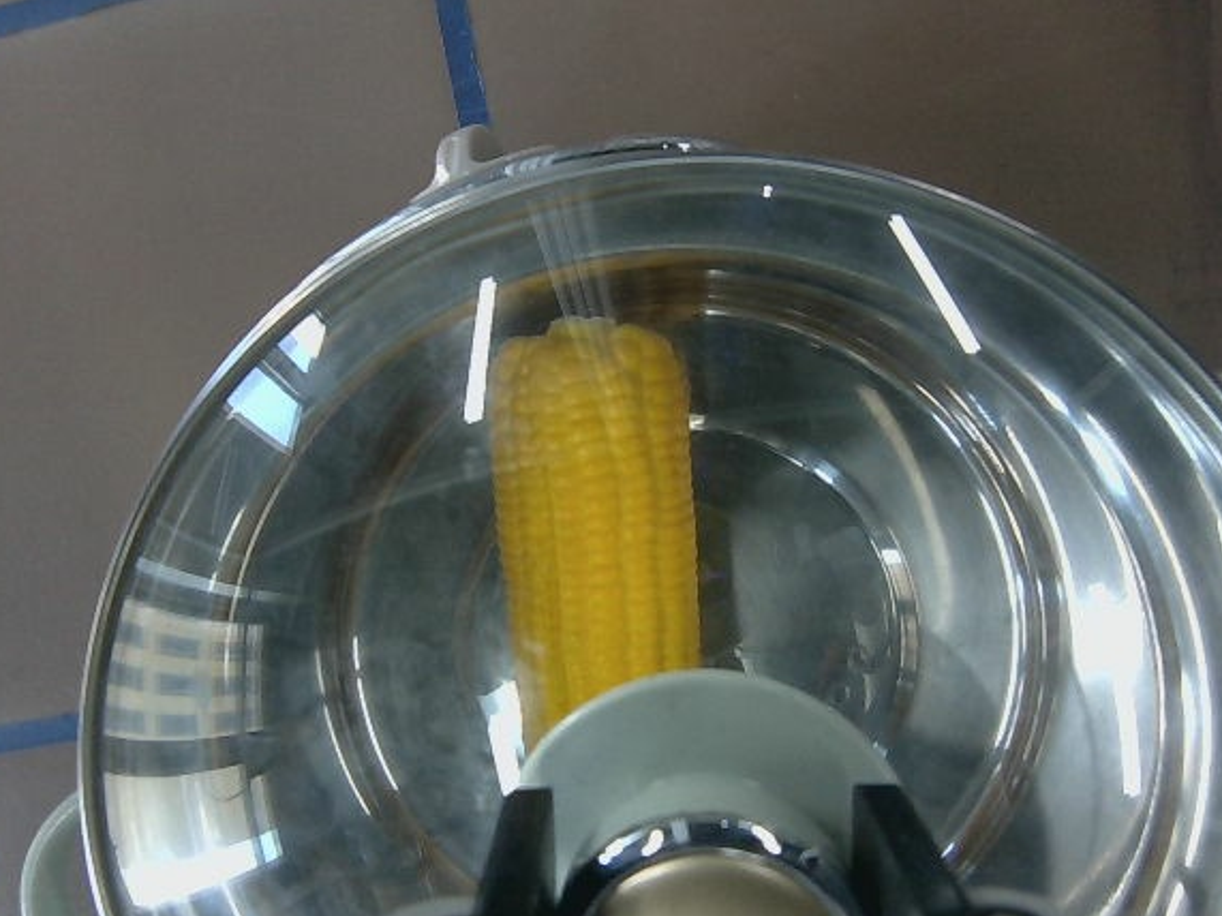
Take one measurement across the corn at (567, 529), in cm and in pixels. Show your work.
True size ~ 4.8 cm
Endpoints: (498, 533), (695, 522)
Apparent size = sqrt((695 - 498)**2 + (533 - 522)**2) = 197 px
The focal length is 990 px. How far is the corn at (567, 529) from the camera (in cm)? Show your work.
Depth = focal length * true size / apparent size = 990 * 4.8 / 197 = 24.1 cm
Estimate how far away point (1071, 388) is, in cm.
18.5
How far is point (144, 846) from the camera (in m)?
0.20
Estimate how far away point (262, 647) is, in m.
0.22
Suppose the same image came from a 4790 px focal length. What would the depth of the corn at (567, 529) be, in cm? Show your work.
Depth = focal length * true size / apparent size = 4790 * 4.8 / 197 = 116.7 cm
